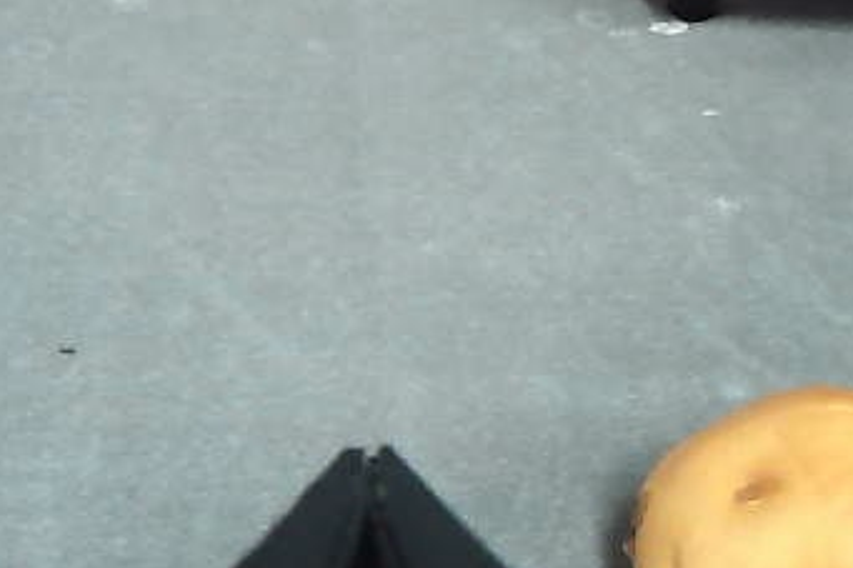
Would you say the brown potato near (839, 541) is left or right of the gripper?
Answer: Right.
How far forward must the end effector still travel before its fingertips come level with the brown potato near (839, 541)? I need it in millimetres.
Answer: 55 mm.
